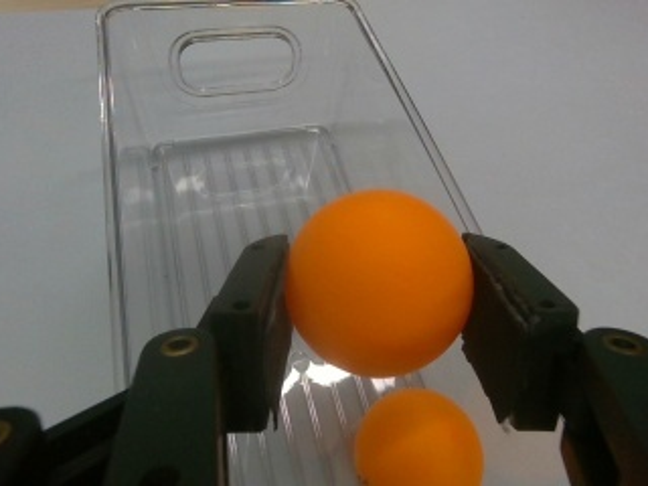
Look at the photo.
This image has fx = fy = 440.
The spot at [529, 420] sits 7 cm from the camera.
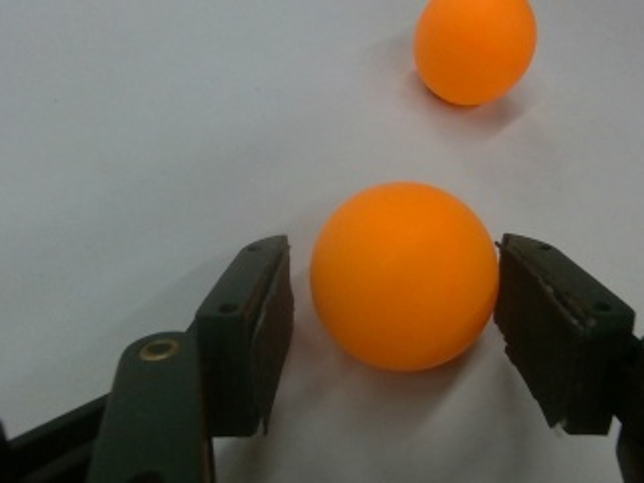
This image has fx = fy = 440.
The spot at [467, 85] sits 14 cm from the camera.
